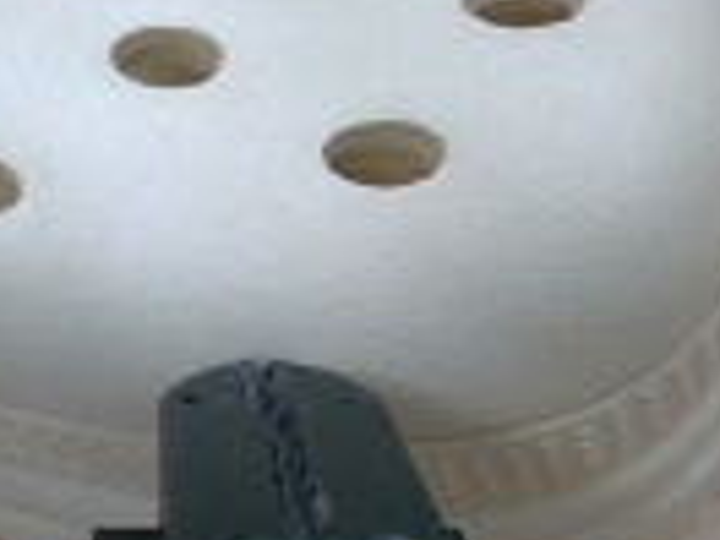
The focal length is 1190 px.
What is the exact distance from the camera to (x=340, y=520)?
0.082 metres

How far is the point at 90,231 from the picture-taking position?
115 mm

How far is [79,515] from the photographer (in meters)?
0.140

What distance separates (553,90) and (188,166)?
1.46 inches

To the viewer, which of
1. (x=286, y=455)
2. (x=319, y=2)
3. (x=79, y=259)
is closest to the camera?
(x=286, y=455)

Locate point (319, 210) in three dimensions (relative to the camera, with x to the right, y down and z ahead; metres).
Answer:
(-0.004, -0.006, 0.117)

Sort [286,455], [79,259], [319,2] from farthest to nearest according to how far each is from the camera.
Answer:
[319,2]
[79,259]
[286,455]

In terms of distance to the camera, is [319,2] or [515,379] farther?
[319,2]

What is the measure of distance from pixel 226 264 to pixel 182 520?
38 mm

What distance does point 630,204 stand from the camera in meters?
0.115

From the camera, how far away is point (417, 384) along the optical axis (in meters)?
0.117

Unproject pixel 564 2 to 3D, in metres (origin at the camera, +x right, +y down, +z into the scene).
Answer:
(0.022, -0.030, 0.145)

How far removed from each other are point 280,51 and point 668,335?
0.167 feet

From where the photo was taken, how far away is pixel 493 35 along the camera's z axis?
135 mm

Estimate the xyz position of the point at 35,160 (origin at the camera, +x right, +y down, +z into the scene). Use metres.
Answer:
(-0.033, -0.011, 0.118)

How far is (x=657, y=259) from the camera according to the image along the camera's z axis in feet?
0.383

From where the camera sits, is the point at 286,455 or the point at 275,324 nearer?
the point at 286,455

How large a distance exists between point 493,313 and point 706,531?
0.051 metres

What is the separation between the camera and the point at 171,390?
10.9 cm

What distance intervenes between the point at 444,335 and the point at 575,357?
0.013 meters

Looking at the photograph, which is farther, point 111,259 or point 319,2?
point 319,2

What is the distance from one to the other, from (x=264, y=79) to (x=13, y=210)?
0.104 feet

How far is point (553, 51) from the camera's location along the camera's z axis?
0.131 m
